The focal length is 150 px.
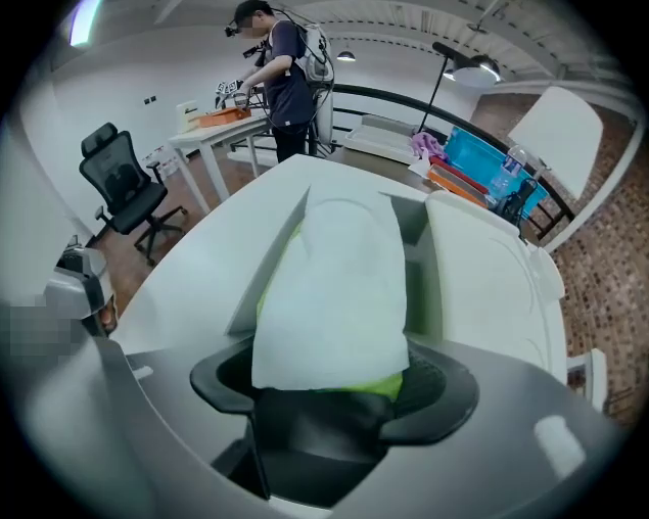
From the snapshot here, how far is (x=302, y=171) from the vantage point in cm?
27.9

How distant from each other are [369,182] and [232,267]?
267mm

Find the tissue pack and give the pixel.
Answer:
(330, 294)

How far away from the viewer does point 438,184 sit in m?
0.316

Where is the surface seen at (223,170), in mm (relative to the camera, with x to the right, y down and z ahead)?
(-1421, -1253, 1771)

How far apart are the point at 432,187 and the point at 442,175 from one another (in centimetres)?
6.4

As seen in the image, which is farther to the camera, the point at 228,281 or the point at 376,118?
the point at 376,118

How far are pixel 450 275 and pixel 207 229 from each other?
0.270 metres

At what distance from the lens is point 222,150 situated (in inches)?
85.23

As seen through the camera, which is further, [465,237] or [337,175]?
[337,175]

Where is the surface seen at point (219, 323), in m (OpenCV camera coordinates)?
(-0.099, 0.060, 0.124)

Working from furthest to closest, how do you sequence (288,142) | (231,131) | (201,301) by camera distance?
(288,142) → (231,131) → (201,301)

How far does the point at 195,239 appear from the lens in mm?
174

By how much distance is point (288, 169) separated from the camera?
28.2cm

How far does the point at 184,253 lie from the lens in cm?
16.0

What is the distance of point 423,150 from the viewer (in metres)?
0.350

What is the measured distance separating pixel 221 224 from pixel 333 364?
21.7 cm

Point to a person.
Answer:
[283, 79]

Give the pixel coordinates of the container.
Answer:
(268, 264)

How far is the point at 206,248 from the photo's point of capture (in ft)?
0.549
